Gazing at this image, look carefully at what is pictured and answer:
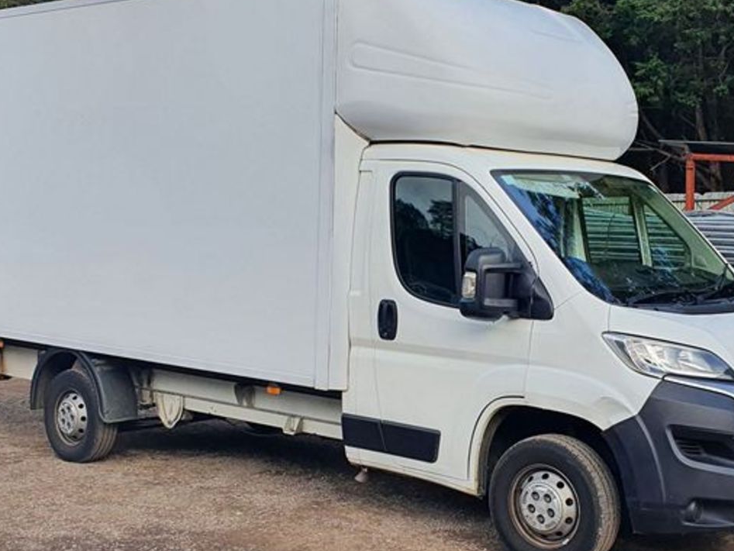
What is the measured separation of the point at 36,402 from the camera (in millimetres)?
8892

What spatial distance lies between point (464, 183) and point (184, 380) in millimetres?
2862

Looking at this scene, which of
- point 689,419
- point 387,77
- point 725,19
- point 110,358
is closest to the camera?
point 689,419

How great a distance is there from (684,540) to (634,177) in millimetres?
2305

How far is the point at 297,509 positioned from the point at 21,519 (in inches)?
69.0

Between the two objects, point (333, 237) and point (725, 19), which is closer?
point (333, 237)

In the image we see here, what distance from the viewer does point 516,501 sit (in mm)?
6007

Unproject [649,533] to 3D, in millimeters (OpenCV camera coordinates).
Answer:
(1587, 1447, 6030)

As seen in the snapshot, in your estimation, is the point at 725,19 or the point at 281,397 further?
the point at 725,19

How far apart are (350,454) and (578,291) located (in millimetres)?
1904

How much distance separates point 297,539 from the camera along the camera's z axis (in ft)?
21.6

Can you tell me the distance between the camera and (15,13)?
338 inches

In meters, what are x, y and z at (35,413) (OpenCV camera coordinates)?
(-3.31, 1.38, 10.98)

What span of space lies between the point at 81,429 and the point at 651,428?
188 inches

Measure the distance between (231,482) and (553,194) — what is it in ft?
11.1

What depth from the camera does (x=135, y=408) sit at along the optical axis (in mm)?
8407

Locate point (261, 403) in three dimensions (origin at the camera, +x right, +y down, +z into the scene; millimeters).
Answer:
(-715, 873, 7438)

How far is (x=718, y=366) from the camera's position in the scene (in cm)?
547

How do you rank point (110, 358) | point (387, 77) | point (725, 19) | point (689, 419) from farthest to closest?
point (725, 19) > point (110, 358) > point (387, 77) > point (689, 419)

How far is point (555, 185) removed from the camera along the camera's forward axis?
6393 millimetres

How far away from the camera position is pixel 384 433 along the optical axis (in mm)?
6564

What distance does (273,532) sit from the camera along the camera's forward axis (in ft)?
22.1
